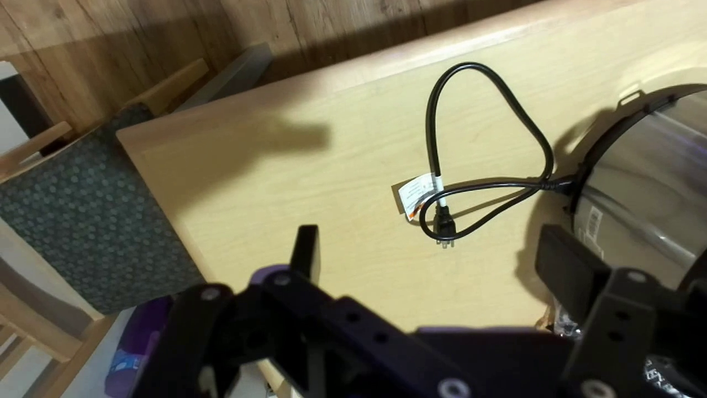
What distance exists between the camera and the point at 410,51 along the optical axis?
17.65 inches

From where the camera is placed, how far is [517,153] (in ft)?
1.660

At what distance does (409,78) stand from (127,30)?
3.554 ft

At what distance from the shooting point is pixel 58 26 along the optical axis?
1.172 meters

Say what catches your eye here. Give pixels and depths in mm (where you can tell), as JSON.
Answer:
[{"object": "plug", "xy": [444, 221], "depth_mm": 527}, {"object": "cooker", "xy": [629, 221], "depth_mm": 421}, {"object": "bench", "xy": [359, 155], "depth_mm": 504}, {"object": "cable", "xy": [431, 130]}]

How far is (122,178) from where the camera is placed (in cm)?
85.7

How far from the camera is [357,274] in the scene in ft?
1.940

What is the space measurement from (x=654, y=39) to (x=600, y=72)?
2.44 inches

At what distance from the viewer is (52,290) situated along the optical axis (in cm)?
101.2

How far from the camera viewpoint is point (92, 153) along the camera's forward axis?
827 mm

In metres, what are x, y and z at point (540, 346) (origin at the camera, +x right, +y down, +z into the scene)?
(0.042, 0.033, 0.092)

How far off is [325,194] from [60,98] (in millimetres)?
1195

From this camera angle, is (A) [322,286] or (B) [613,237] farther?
(A) [322,286]

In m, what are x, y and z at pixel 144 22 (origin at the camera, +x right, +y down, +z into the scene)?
(-0.610, -0.512, 1.172)

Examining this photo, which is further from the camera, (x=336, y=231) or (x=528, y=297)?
(x=528, y=297)

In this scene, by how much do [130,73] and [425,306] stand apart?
1149 millimetres

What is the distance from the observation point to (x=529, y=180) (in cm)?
52.0

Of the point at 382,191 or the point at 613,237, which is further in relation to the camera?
the point at 382,191
